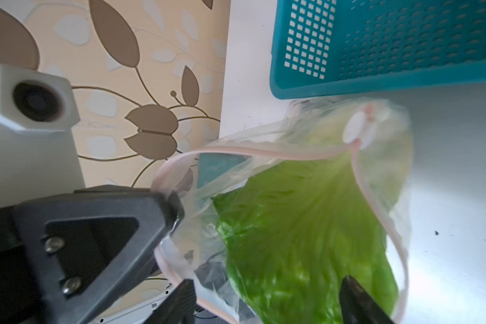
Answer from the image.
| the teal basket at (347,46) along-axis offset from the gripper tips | 12 inches. |
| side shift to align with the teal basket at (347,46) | Right 5 inches. |
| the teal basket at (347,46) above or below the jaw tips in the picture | Above. |
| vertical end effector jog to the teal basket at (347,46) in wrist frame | Up 5 inches. |
